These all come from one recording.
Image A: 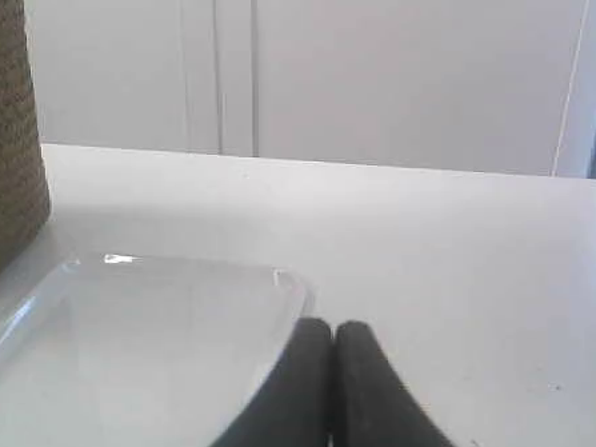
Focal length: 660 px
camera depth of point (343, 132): 118 centimeters
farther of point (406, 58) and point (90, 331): Point (406, 58)
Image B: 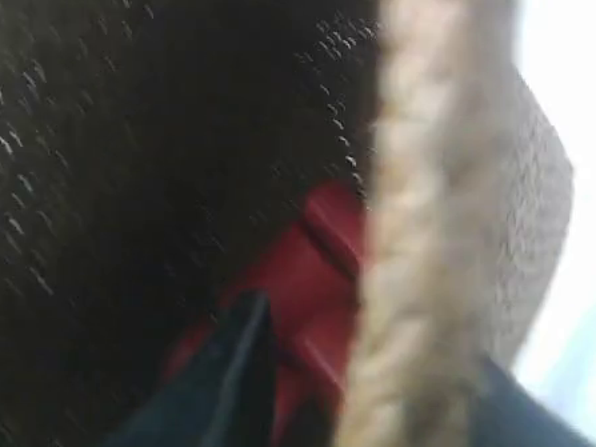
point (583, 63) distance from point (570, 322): 31 centimeters
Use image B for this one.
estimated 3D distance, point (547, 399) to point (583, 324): 7 centimeters
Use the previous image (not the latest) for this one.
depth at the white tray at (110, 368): 43 centimeters
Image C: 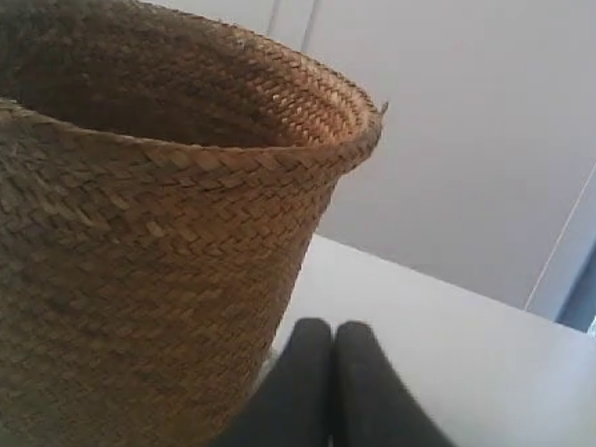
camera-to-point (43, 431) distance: 39 centimeters
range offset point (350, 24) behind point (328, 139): 62 centimeters
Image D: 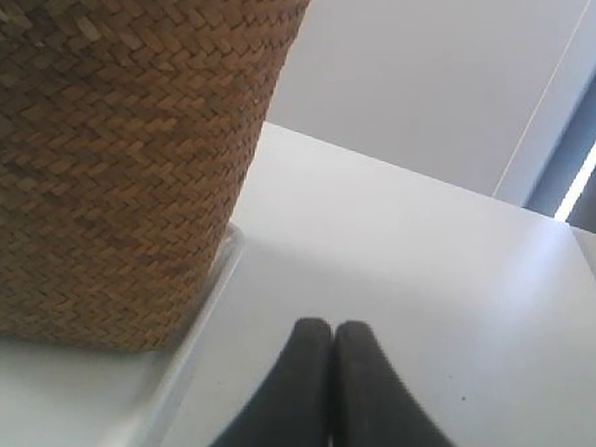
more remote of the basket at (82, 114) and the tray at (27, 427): The tray
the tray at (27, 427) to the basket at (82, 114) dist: 16 centimeters
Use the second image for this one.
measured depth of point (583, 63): 66 centimeters
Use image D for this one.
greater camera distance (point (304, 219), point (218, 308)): Point (304, 219)
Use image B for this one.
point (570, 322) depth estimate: 50 centimeters
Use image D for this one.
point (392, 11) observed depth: 108 centimeters
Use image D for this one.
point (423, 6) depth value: 107 centimeters
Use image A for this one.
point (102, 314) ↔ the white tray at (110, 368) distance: 6 centimeters
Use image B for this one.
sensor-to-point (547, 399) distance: 46 centimeters
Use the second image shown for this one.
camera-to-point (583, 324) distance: 49 centimeters
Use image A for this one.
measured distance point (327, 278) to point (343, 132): 68 centimeters
